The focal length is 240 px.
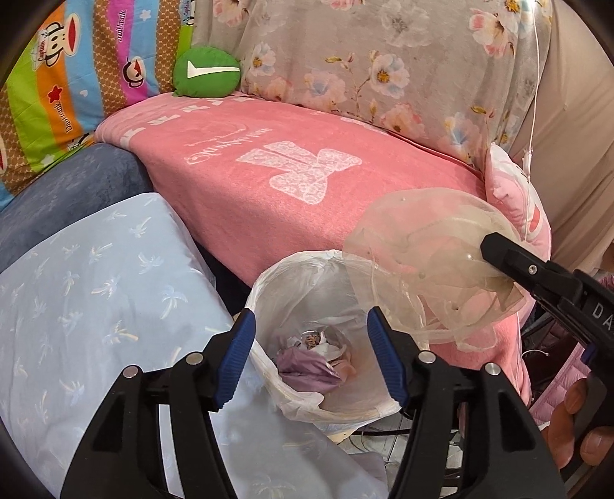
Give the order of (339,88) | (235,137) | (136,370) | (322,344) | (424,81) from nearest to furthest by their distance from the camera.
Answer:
(136,370), (322,344), (235,137), (424,81), (339,88)

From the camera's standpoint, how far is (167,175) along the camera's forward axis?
0.488m

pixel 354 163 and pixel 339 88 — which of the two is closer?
pixel 354 163

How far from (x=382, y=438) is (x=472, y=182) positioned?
3.414ft

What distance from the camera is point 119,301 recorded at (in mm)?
244

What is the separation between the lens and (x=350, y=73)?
0.713 metres

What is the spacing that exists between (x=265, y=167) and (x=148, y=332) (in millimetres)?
363

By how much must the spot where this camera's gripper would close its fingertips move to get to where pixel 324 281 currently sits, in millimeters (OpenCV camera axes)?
(20, 16, 262)

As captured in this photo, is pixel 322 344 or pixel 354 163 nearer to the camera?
pixel 322 344

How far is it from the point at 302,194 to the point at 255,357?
0.283m

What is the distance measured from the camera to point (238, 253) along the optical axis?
492 mm

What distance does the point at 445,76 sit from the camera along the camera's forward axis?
0.556 m

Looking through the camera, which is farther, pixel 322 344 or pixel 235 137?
pixel 235 137

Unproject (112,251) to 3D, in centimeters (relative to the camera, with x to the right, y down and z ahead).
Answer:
(-33.8, 0.0, 29.3)

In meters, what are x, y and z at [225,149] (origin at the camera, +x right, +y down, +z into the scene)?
(-0.203, -0.236, 0.489)

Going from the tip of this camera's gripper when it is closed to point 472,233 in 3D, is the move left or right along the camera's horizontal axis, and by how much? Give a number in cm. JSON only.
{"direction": "right", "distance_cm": 9.9}

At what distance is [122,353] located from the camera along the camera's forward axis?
0.201 m

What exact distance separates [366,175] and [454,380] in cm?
51.5

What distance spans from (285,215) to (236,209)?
0.108 metres

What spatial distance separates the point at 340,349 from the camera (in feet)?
1.540

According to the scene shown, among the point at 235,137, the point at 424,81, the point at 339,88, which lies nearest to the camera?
the point at 235,137

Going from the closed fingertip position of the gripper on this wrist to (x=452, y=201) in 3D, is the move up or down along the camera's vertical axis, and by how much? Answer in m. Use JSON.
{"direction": "up", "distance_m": 0.067}

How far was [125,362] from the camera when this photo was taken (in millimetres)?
194

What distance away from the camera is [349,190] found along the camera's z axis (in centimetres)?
46.0

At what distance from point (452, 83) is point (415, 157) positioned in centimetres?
33.8

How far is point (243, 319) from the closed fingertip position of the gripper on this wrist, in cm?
4.3

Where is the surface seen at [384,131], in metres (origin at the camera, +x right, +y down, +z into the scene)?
(0.287, -0.476, 0.828)
